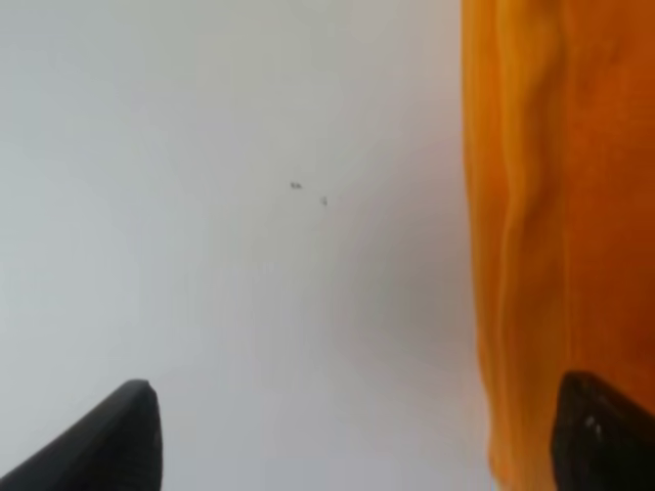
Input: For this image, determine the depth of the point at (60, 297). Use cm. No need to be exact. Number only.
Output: 18
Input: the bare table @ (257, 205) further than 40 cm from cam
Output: No.
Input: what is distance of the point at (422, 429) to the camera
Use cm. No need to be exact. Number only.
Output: 18
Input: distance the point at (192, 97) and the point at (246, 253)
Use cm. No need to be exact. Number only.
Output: 4
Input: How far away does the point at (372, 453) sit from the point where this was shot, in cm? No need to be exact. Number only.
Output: 19
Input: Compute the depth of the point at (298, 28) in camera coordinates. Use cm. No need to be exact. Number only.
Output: 16
